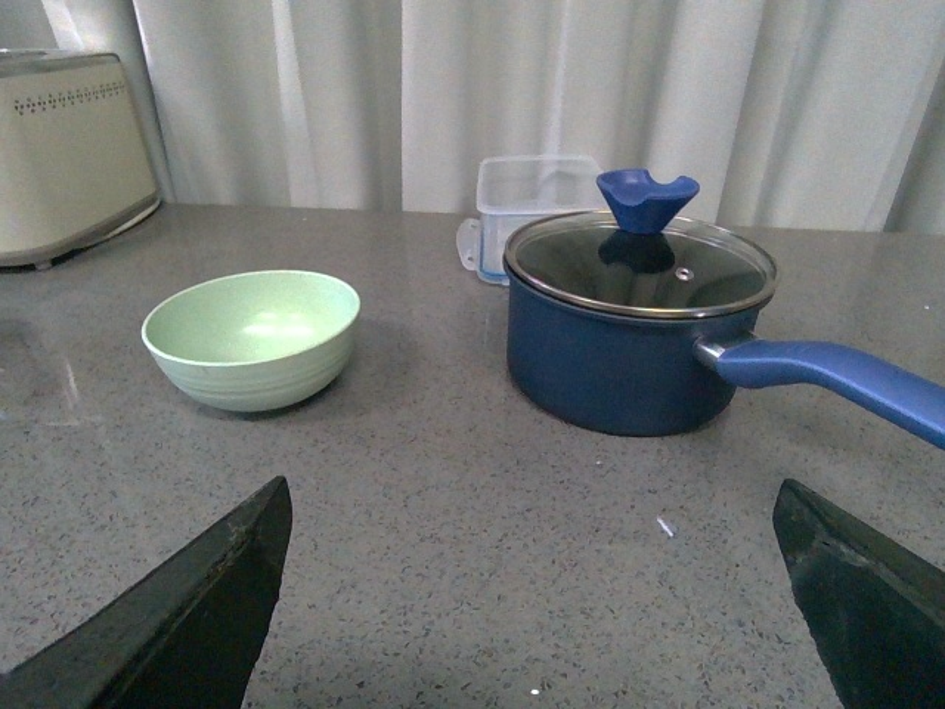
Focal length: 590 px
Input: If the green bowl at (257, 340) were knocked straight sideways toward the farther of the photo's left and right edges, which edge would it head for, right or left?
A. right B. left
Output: A
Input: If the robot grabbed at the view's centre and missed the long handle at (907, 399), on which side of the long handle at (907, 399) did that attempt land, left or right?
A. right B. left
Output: B
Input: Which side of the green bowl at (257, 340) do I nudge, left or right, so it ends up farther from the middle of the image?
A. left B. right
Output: B
